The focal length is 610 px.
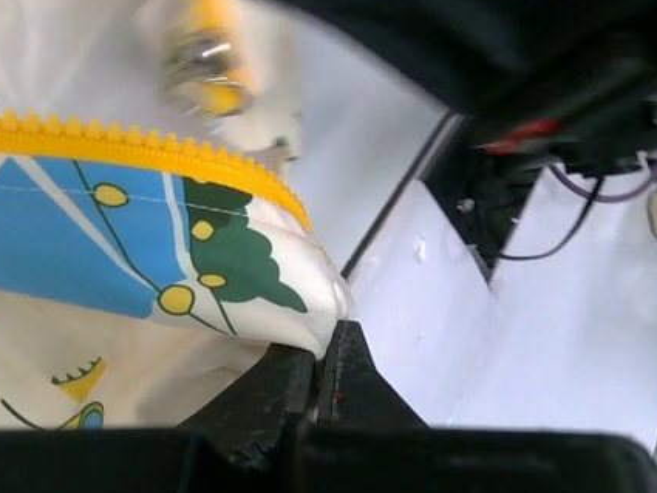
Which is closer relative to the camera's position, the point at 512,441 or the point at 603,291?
the point at 512,441

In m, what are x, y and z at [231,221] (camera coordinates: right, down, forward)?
(-0.020, -0.005, 0.124)

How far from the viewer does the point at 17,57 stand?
0.935 ft

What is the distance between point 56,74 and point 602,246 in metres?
0.573

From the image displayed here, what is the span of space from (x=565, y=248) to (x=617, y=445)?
616 millimetres

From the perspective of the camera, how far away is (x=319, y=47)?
41.0 cm

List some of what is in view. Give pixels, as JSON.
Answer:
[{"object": "yellow zipper teeth", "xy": [42, 141]}]

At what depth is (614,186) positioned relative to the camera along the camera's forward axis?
0.691 m

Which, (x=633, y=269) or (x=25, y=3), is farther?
(x=633, y=269)

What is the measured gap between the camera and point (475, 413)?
486mm

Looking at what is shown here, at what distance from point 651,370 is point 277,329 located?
0.739 m

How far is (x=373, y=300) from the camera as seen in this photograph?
0.416 m

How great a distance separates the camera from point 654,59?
0.152 metres

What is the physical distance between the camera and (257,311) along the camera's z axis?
0.118m

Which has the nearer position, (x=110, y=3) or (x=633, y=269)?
(x=110, y=3)

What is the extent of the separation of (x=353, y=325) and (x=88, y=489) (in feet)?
0.347

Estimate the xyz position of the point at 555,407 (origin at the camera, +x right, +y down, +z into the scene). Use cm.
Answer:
(21.9, 15.5, 57.1)

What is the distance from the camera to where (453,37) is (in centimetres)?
16.6
